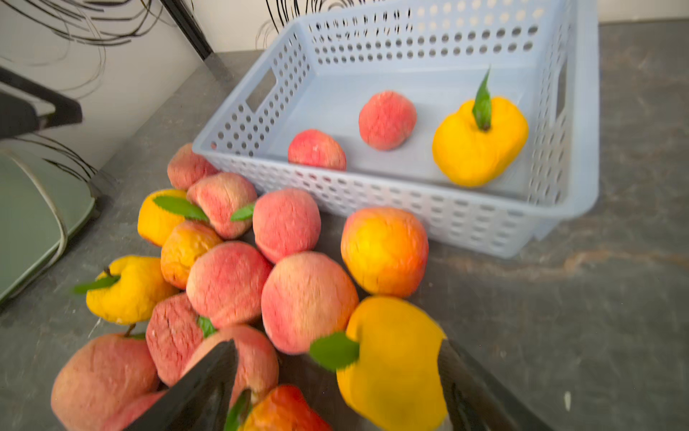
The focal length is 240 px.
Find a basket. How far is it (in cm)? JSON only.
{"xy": [420, 48], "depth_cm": 31.7}
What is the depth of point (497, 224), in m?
0.154
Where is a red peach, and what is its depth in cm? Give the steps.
Position in the image: (309, 300)
Edges: (264, 323), (347, 274)
Span in the image = sqrt((347 - 264)^2 + (323 - 274)^2) = 96 px
True span ≈ 6.6 cm
Distance = focal length * true span / span in the image = 240 * 6.6 / 96 = 16.5 cm
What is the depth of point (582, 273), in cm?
17.7
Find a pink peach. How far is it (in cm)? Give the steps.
Position in the image: (285, 211)
Edges: (254, 231), (320, 217)
Span in the image = sqrt((320 - 254)^2 + (231 - 217)^2) = 67 px
True span ≈ 5.9 cm
Distance = focal length * true span / span in the image = 240 * 5.9 / 67 = 21.1 cm
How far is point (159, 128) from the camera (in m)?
0.520
